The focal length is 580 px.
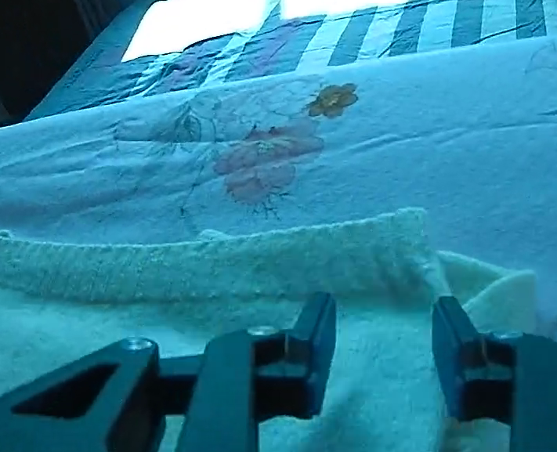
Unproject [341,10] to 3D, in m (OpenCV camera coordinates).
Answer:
(0.113, -0.415, 1.075)

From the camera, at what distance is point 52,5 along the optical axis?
7.046ft

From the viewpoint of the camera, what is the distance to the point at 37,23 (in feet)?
7.357

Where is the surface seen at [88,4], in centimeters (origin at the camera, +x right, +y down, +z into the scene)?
(-72.5, -78.2, 196.5)

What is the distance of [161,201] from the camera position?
0.313m

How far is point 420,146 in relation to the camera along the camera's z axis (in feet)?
0.861

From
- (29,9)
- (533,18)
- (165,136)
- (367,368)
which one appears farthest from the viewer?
(29,9)

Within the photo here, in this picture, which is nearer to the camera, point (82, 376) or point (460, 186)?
point (82, 376)

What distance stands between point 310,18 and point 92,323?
0.984m

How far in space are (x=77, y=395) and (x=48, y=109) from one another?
1.337 m

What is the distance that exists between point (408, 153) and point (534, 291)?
0.351 ft

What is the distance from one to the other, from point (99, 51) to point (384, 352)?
1.467 meters

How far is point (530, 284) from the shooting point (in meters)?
0.174

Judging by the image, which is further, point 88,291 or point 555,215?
point 88,291

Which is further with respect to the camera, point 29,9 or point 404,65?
point 29,9

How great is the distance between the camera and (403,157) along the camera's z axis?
10.34 inches

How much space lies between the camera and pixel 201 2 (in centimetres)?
142.9

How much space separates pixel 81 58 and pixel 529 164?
4.750 ft

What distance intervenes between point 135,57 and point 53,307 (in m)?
1.141

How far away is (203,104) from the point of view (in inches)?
14.57

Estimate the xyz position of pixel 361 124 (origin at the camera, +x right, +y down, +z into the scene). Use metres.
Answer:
(0.041, -0.051, 0.291)

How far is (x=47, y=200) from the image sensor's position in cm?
36.2

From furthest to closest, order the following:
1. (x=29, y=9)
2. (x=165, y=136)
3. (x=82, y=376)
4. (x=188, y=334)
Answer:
(x=29, y=9) > (x=165, y=136) > (x=188, y=334) > (x=82, y=376)
